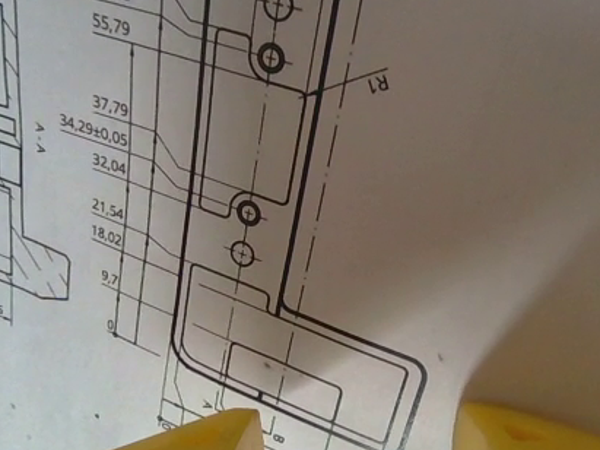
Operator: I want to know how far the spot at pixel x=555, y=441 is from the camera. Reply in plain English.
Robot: Around 7.2 centimetres.
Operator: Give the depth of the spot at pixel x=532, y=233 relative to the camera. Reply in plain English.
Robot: The depth is 7.4 centimetres.
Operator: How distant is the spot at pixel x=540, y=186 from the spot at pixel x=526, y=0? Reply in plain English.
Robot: About 2.3 centimetres.
